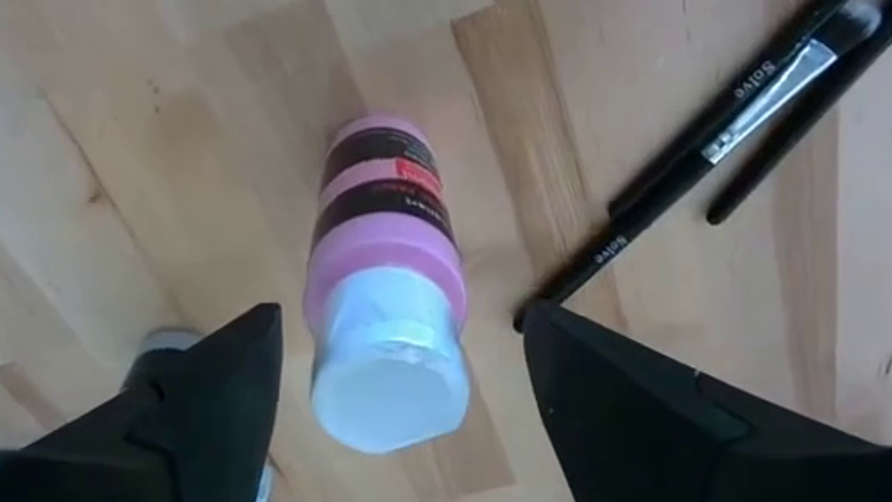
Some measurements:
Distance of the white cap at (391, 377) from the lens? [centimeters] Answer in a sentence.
Looking through the camera, the white cap at (391, 377) is about 9.1cm away.
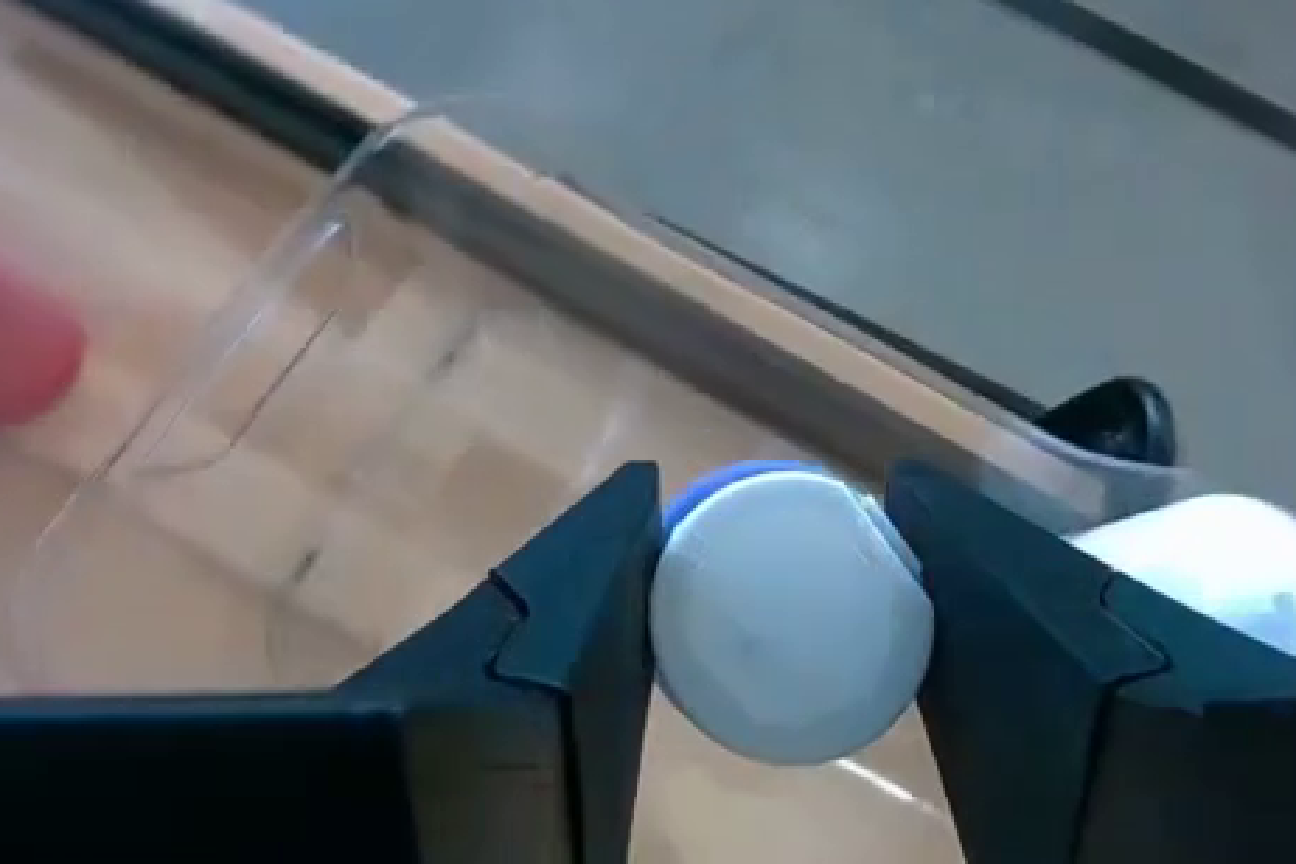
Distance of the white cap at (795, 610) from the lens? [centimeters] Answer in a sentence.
Looking through the camera, the white cap at (795, 610) is about 8.5cm away.
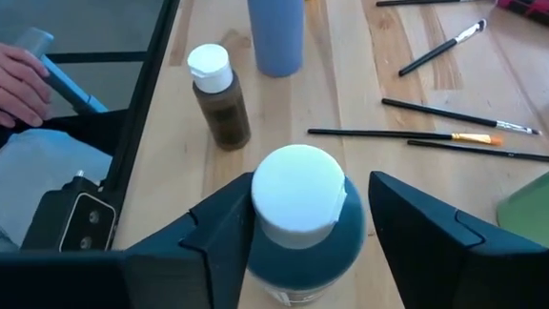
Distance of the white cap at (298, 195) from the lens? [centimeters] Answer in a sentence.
Looking through the camera, the white cap at (298, 195) is about 8.6cm away.
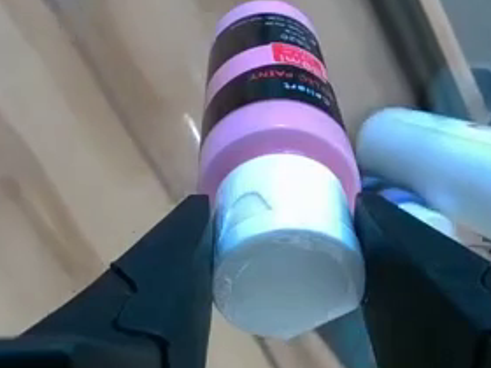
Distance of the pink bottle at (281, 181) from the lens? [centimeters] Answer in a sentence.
Looking through the camera, the pink bottle at (281, 181) is about 9.8cm away.
